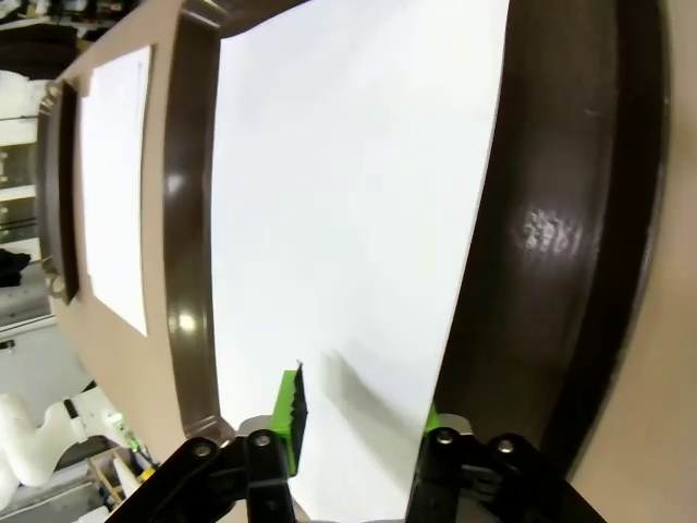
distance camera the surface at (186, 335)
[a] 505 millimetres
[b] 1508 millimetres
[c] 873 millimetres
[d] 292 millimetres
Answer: d
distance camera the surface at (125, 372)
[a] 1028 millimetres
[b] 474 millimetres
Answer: b
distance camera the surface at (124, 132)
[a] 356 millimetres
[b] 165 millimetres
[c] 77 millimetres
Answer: a
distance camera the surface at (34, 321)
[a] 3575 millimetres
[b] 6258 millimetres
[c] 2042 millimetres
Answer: a
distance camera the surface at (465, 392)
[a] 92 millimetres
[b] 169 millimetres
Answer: b
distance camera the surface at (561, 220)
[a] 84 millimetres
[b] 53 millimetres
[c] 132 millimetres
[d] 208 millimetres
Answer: c
